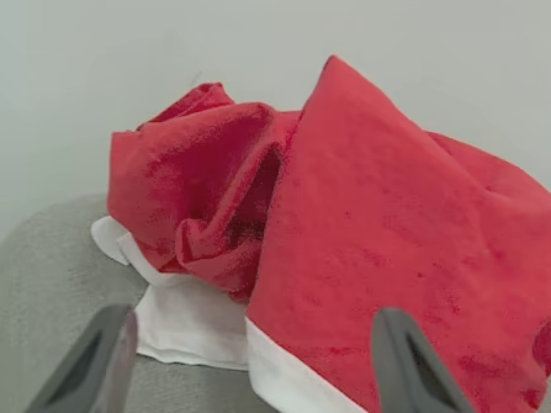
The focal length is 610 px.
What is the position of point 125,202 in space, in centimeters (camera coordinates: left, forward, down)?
(6.5, 25.8, -0.1)

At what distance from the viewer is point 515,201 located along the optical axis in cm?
22.4

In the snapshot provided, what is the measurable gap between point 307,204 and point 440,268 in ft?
0.169

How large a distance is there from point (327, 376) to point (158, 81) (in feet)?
1.562

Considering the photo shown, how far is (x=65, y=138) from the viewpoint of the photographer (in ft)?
2.016

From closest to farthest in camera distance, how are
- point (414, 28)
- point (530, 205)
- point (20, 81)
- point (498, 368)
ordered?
point (498, 368) < point (530, 205) < point (20, 81) < point (414, 28)

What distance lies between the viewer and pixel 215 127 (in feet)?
0.796

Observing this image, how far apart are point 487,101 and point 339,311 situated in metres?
0.594

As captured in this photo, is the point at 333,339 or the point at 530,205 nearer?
the point at 333,339

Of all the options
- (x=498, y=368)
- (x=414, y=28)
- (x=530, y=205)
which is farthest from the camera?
(x=414, y=28)

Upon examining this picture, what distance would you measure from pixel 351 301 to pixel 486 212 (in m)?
0.057

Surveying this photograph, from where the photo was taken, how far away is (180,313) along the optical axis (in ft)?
0.926

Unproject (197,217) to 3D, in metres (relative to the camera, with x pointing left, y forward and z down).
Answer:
(0.034, 0.264, 0.005)

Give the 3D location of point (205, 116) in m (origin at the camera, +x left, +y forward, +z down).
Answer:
(0.028, 0.244, -0.035)

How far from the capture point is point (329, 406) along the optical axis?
0.619 ft

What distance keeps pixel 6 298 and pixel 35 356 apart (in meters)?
0.060

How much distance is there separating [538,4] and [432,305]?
0.592m

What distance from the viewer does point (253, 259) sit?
25.3cm

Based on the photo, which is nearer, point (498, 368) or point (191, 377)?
point (498, 368)

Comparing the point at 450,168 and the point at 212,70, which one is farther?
the point at 212,70

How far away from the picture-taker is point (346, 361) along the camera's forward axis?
19.4cm

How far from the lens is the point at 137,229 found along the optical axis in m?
0.271

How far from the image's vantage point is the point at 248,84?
64.1 cm
